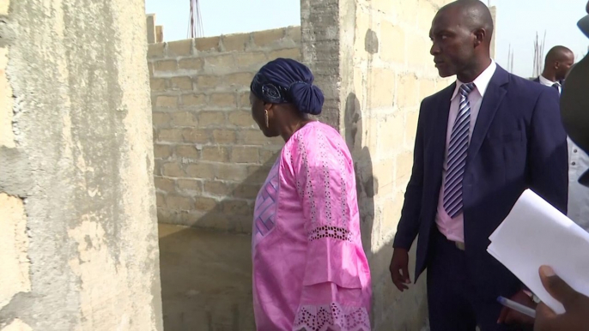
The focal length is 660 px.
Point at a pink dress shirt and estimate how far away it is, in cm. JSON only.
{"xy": [475, 102], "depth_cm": 213.7}
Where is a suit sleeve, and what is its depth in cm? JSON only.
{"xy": [413, 194], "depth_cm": 237.4}
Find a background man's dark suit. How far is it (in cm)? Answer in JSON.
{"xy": [488, 172], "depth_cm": 205.8}
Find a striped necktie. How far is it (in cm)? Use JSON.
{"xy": [458, 155], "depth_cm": 214.3}
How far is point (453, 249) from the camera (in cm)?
217.3
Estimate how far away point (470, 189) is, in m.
2.069
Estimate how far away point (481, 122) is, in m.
2.070
